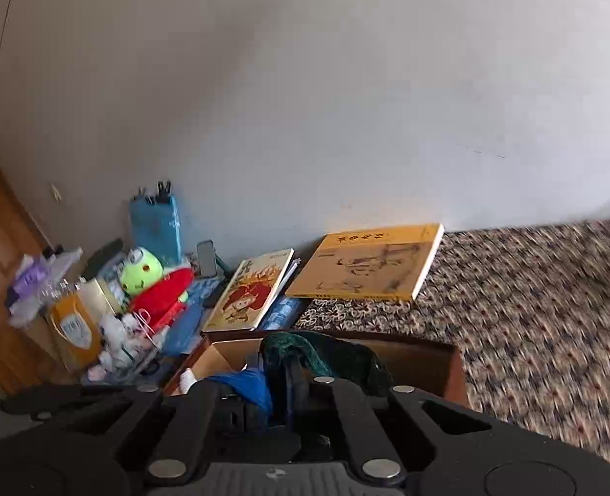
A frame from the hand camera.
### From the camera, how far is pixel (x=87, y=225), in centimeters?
Approx. 142.7 centimeters

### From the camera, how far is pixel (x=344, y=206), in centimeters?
Approx. 70.8 centimeters

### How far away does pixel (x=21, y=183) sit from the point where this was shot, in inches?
Approx. 67.0 inches

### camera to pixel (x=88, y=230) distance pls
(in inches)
Approx. 57.3 inches

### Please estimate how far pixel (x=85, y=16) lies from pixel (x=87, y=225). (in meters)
Approx. 0.971 meters

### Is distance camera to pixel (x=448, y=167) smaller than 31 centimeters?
No

